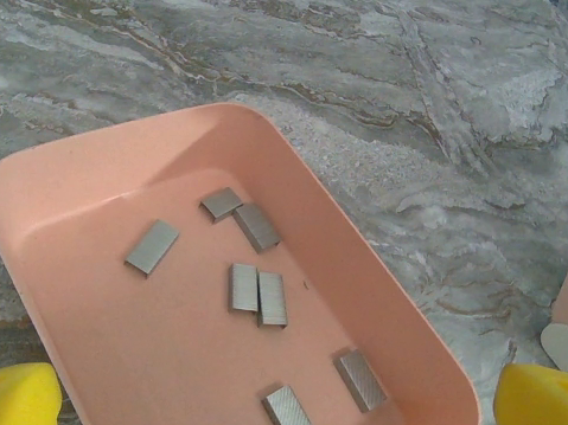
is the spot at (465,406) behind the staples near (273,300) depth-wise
No.
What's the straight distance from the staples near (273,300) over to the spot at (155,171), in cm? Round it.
8 centimeters.
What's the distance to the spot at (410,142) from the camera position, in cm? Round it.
34 centimeters.
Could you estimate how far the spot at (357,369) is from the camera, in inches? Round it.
8 inches.
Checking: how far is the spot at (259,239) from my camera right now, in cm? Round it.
24 centimeters.
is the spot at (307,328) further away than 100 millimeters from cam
Yes.
